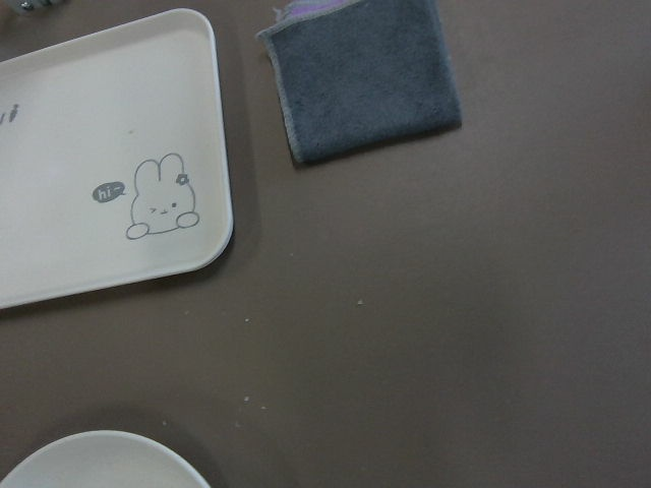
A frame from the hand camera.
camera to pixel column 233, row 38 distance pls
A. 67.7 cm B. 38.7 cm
B

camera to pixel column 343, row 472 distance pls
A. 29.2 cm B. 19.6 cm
A

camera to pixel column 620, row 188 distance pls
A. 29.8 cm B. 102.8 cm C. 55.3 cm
A

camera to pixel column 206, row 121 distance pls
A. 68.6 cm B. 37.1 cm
B

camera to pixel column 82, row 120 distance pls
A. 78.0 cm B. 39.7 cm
B

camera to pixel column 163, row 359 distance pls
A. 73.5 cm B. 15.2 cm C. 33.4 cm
C

